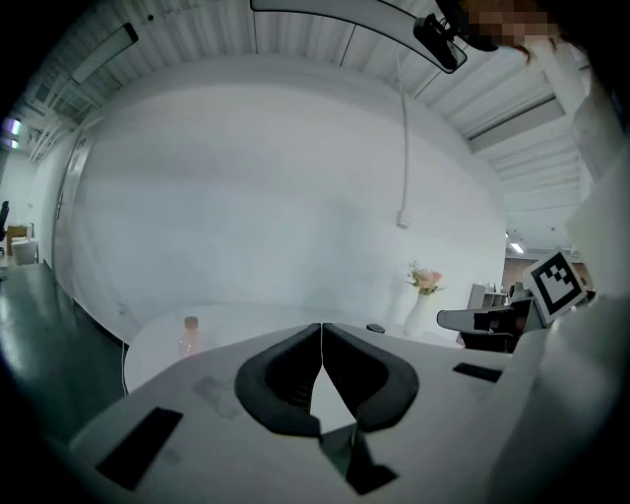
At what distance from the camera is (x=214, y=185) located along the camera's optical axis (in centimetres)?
61.5

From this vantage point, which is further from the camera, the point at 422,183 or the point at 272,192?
the point at 422,183

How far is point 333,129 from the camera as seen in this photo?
2.316 feet

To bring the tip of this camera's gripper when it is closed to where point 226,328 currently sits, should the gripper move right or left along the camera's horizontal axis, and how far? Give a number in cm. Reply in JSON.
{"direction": "left", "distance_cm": 30.0}

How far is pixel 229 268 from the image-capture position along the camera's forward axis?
644 mm

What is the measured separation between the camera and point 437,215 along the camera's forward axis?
84.7 centimetres

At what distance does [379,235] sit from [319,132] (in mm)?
665

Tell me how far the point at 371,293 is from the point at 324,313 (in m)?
0.283

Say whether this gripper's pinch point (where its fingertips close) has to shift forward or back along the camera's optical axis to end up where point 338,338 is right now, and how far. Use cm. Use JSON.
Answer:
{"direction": "back", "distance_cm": 3.0}

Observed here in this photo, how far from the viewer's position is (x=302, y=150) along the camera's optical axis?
68.3 centimetres

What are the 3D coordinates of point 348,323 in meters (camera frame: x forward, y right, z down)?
(0.629, 0.139, 0.328)

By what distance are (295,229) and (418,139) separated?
1.123 metres

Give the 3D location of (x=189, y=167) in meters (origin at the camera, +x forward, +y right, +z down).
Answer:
(0.582, -0.687, -0.447)

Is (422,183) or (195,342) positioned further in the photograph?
(422,183)

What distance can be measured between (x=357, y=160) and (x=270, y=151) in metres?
0.471

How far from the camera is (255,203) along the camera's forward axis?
65.7 centimetres

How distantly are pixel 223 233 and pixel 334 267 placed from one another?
0.560 metres

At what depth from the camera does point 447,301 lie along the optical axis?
0.894 m

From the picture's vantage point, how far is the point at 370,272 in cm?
76.7

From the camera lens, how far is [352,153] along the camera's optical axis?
2.394 feet

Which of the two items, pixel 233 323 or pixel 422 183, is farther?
pixel 422 183

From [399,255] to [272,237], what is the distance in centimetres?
69.8

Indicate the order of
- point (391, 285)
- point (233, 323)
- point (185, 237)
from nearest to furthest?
1. point (233, 323)
2. point (185, 237)
3. point (391, 285)

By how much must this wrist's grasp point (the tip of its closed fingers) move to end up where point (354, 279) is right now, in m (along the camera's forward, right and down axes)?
(0.642, 0.182, 0.091)

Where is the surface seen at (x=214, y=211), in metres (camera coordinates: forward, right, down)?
(0.622, -0.505, -0.196)

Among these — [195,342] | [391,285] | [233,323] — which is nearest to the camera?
[195,342]

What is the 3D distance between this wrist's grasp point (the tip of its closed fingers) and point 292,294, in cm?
62.4
